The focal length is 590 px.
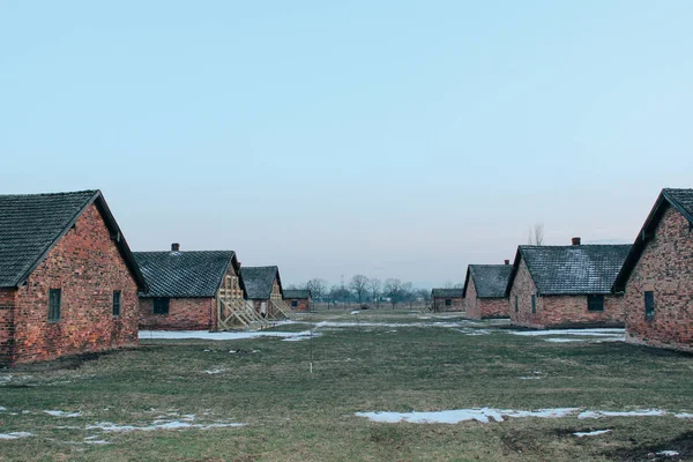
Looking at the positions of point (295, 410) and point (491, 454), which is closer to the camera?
point (491, 454)

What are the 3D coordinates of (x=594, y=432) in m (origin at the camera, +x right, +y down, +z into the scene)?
(3.46, 2.81, 8.26)

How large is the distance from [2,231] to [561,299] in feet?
95.3

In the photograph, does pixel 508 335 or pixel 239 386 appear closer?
pixel 239 386

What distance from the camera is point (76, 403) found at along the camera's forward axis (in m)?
10.6

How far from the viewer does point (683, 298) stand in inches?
787

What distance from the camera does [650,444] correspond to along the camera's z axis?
755 cm

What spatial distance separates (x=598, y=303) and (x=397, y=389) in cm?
2685

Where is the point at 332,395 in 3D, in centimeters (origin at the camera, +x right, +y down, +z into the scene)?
(-28, 322, 1158)

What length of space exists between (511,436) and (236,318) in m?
31.4

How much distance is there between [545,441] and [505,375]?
6.95 metres

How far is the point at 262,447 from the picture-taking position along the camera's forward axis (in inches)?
295

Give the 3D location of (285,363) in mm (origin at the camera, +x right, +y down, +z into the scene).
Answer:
(-1836, 4005, 17906)

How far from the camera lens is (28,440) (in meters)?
7.81

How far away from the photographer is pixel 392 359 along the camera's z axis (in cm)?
1853

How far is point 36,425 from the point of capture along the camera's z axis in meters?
8.77

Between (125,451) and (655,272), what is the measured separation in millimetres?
20600

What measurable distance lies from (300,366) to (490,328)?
74.0 ft

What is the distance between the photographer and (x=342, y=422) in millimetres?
9070

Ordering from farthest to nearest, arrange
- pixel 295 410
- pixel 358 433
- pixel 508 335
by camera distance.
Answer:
pixel 508 335, pixel 295 410, pixel 358 433

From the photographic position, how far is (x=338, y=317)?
61562mm

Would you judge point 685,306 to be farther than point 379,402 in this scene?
Yes

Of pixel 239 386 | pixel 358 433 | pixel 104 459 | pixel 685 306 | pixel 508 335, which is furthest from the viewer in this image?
pixel 508 335
